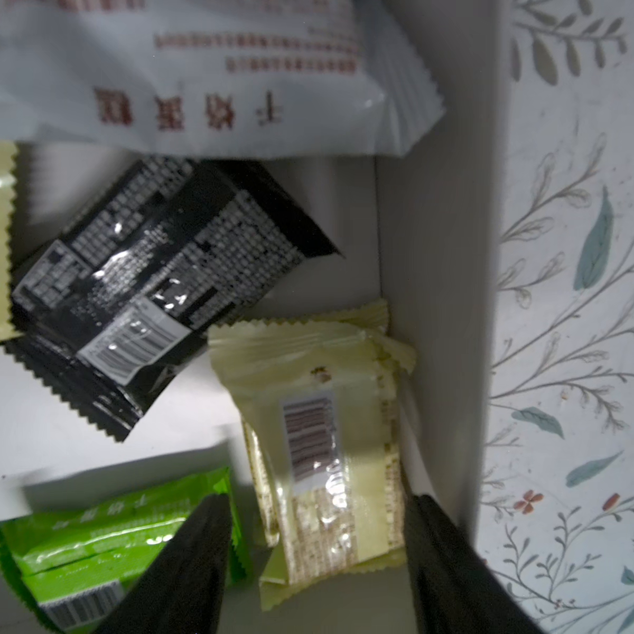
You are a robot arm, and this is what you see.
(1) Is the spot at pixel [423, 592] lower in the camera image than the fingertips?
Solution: Yes
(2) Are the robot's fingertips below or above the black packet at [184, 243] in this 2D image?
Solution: Below
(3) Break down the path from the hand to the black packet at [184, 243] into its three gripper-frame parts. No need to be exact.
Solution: Left: 33 millimetres; up: 64 millimetres; forward: 18 millimetres
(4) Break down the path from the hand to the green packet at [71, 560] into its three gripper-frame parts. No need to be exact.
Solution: Left: 79 millimetres; down: 28 millimetres; forward: 4 millimetres
